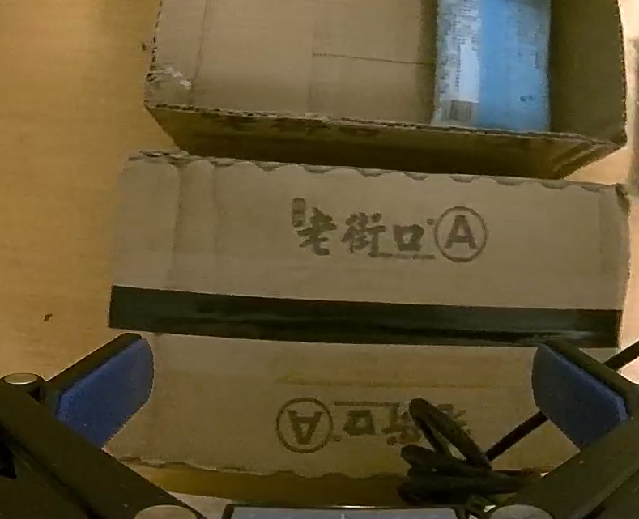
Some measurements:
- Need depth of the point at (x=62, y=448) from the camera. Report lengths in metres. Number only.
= 0.075
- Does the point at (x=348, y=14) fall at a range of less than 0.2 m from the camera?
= No.
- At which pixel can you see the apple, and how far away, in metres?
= No apple visible.
